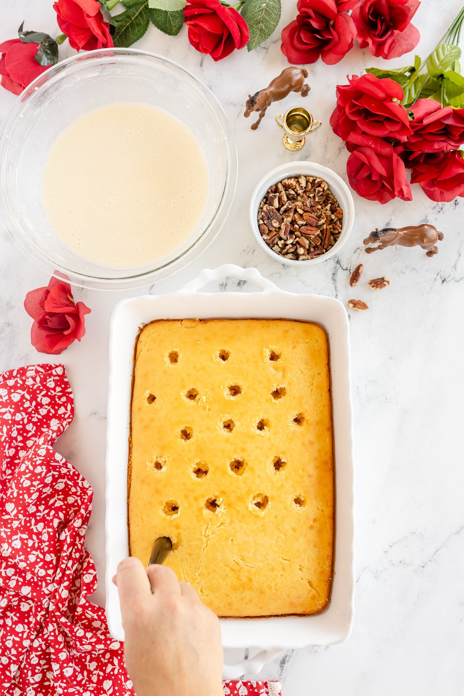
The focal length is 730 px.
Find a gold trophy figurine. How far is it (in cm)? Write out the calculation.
Location: (296, 127)
Endpoints: (289, 149), (302, 106)
Apparent size = sqrt((302 - 289)^2 + (149 - 106)^2) = 45 px
True size: about 5.1 cm
Depth = focal length * true size / apparent size = 730 * 5.1 / 45 = 82.7 cm
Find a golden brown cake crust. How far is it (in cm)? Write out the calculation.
Location: (235, 461)
Endpoints: (214, 319), (258, 614)
Apparent size = sqrt((258 - 214)^2 + (614 - 319)^2) = 298 px
True size: about 30.8 cm
Depth = focal length * true size / apparent size = 730 * 30.8 / 298 = 75.4 cm
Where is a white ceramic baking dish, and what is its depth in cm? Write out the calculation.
Location: (342, 448)
Endpoints: (203, 273), (278, 651)
Apparent size = sqrt((278 - 203)^2 + (651 - 273)^2) = 385 px
True size: about 40.1 cm
Depth = focal length * true size / apparent size = 730 * 40.1 / 385 = 76.0 cm
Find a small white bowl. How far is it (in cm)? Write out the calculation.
Location: (305, 171)
Endpoints: (251, 198), (354, 212)
Apparent size = sqrt((354 - 251)^2 + (212 - 198)^2) = 104 px
True size: about 11.6 cm
Depth = focal length * true size / apparent size = 730 * 11.6 / 104 = 81.4 cm
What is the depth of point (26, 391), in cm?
83.6
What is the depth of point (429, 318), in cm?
85.9
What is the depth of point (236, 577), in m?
0.74
